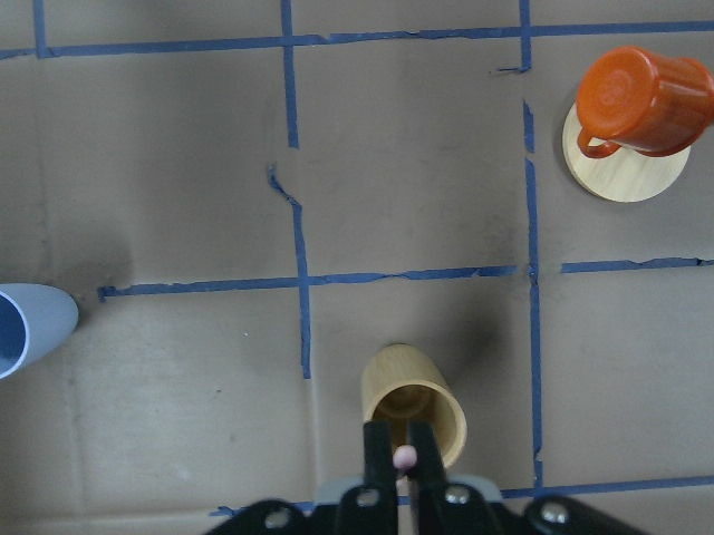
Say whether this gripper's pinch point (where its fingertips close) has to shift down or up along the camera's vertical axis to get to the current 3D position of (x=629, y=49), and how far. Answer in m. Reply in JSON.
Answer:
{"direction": "up", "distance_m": 0.213}

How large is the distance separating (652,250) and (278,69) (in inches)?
16.60

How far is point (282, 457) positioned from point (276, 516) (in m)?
0.466

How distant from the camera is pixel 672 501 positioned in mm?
553

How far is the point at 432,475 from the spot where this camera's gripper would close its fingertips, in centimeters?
3.6

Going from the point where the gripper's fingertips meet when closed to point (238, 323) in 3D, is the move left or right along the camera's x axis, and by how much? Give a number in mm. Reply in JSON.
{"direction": "left", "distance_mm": 139}

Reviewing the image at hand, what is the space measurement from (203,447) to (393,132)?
1.243ft

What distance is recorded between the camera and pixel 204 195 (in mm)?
516

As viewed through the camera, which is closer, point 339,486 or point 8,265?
point 339,486

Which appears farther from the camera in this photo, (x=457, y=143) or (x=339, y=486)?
(x=457, y=143)

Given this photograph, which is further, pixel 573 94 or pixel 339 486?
pixel 573 94

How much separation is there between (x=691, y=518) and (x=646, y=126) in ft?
1.468

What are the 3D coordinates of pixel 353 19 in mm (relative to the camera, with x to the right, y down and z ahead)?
(-10, -240, 506)

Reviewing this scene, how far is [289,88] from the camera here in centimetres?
51.0

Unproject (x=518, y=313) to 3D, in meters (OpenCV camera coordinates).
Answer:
(0.160, 0.052, 0.533)

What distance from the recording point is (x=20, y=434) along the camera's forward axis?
1.742 ft

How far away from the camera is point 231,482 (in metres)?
0.540

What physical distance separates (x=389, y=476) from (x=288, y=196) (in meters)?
0.419

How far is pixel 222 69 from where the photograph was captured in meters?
0.506

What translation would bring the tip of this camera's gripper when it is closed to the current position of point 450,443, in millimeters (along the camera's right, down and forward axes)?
(60, 86, 260)

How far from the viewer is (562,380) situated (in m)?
0.539

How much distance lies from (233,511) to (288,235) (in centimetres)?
29.6

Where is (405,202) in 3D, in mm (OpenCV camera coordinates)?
(42, -62, 521)

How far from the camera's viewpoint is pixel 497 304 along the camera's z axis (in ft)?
1.744

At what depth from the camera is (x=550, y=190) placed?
52.4 cm
